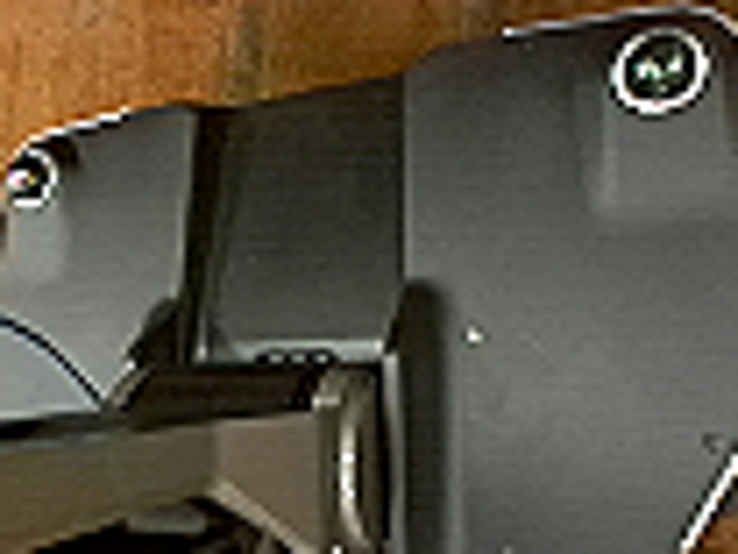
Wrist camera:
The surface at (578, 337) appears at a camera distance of 16 inches.
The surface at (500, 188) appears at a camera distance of 17 inches.
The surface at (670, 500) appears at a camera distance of 14 inches.
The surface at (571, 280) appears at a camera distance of 16 inches.
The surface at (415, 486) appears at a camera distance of 15 inches.
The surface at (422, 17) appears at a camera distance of 31 inches.
